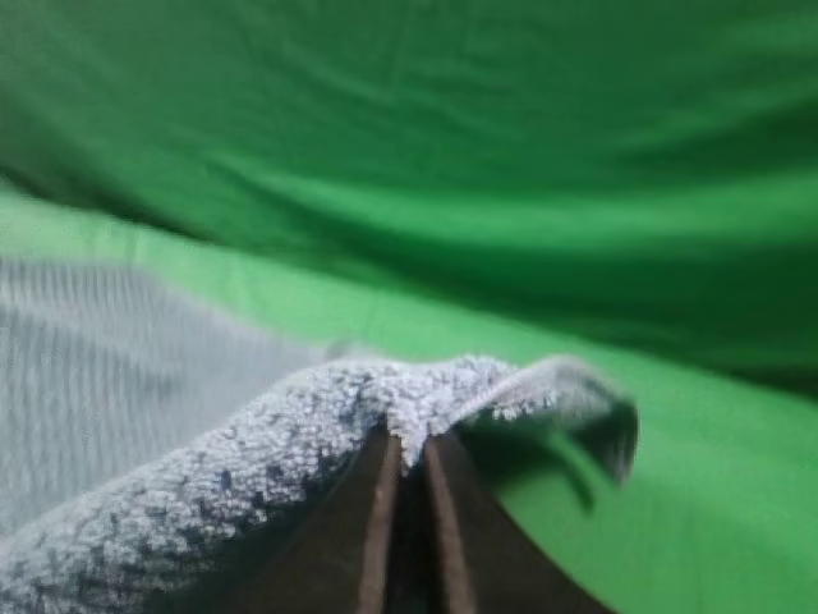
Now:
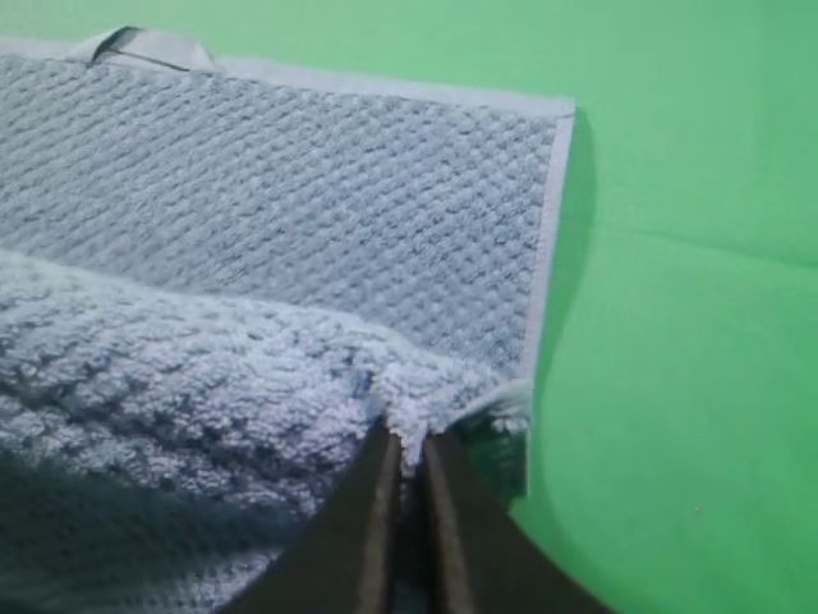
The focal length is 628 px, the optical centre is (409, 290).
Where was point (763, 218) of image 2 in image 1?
out of view
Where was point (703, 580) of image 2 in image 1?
out of view
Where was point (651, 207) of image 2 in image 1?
out of view
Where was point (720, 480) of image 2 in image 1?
out of view
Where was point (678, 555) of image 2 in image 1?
out of view
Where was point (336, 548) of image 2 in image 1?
on the gripper
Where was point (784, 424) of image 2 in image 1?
out of view
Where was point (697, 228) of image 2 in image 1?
out of view
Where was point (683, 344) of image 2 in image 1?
out of view
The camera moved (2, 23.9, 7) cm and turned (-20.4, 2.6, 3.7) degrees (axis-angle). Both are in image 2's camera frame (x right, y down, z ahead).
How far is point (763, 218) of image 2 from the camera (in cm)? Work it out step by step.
In image 1: out of view, so can't triangulate
Depth ≈ 27.4 cm
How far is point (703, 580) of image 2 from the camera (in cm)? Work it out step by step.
In image 1: out of view, so can't triangulate
Depth ≈ 24.2 cm
